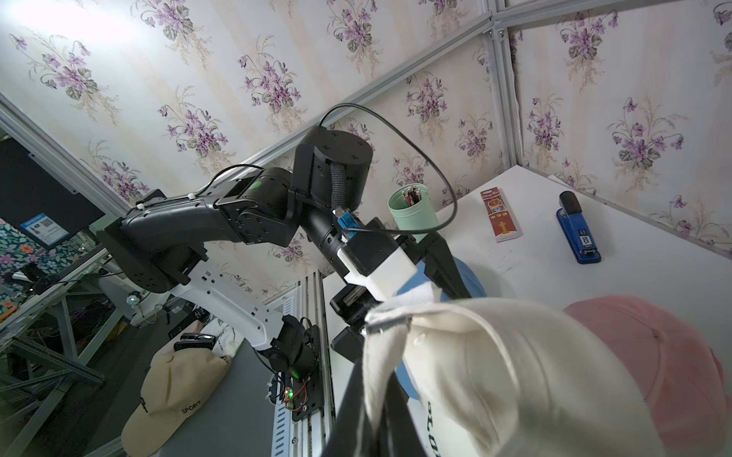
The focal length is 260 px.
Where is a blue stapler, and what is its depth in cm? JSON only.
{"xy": [577, 229], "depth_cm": 50.9}
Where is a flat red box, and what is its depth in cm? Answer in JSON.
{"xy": [499, 214], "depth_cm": 66.9}
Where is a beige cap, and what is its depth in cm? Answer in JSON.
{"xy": [174, 396], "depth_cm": 62.5}
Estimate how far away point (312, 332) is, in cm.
66.8
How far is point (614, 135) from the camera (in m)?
0.53
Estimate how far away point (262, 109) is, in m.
0.63
